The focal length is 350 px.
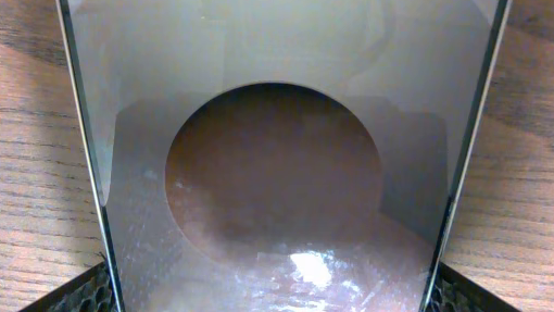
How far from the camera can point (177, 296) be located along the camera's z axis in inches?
3.69

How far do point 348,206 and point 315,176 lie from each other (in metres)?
0.011

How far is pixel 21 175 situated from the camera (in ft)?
0.265

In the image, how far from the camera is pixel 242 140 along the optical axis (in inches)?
3.05

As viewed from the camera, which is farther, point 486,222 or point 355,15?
point 486,222

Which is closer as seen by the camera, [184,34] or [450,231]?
[184,34]

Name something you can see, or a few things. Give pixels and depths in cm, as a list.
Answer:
- phone [284, 179]: 8.1 cm

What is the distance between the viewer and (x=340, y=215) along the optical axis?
8.6cm

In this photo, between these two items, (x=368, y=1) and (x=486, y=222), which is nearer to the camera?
(x=368, y=1)

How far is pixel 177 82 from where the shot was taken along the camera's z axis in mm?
72

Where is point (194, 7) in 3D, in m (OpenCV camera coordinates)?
(-0.016, -0.028, 0.067)

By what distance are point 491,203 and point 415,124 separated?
0.031 m

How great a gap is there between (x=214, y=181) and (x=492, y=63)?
2.54 inches

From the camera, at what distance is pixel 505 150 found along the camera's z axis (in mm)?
82

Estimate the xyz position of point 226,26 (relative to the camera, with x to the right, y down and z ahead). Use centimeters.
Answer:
(-1.0, -2.5, 6.8)

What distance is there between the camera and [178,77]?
72mm

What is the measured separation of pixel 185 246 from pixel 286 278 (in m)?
0.028

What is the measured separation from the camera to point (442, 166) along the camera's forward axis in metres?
0.082
